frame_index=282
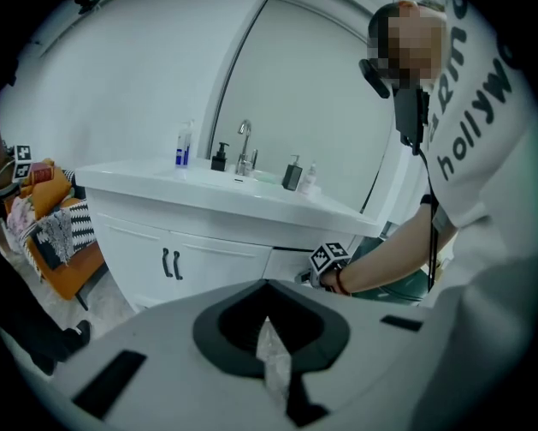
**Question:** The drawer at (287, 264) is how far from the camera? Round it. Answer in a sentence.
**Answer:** The distance between the lens and the drawer at (287, 264) is 0.41m.

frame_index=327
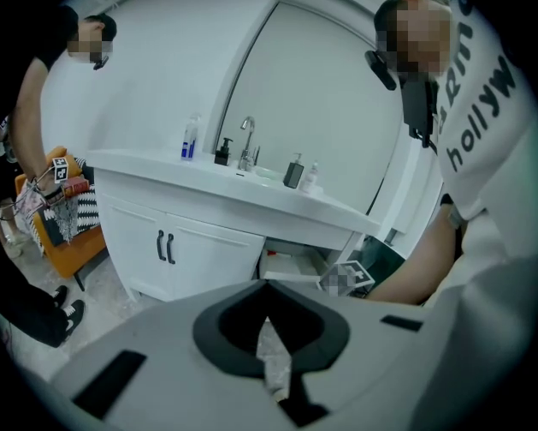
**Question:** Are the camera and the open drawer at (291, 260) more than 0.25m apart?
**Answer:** yes

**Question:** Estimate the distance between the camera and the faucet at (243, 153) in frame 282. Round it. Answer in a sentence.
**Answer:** The scene depth at the faucet at (243, 153) in frame 282 is 0.61m.

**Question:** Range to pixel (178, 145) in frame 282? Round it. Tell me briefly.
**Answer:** The depth of pixel (178, 145) in frame 282 is 0.49m.

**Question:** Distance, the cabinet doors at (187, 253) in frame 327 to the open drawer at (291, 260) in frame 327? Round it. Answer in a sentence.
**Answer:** The open drawer at (291, 260) in frame 327 lies at a distance from the cabinet doors at (187, 253) in frame 327 of about 0.37m.

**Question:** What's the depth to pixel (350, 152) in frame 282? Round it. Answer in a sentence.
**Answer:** Along the camera's viewing axis, pixel (350, 152) in frame 282 is 0.96m out.

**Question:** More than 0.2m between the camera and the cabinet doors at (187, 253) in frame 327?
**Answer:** yes

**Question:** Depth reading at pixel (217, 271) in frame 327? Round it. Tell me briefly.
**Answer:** Pixel (217, 271) in frame 327 lies at roughly 0.40m from the camera.

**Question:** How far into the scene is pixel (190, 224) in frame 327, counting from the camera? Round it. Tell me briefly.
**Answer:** The scene depth at pixel (190, 224) in frame 327 is 0.33m.

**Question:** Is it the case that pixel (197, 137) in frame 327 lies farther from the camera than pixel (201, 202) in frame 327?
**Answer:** yes

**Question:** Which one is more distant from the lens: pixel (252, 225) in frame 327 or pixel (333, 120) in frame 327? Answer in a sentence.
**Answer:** Of pixel (252, 225) in frame 327 and pixel (333, 120) in frame 327, the more distant from the viewpoint is pixel (333, 120) in frame 327.

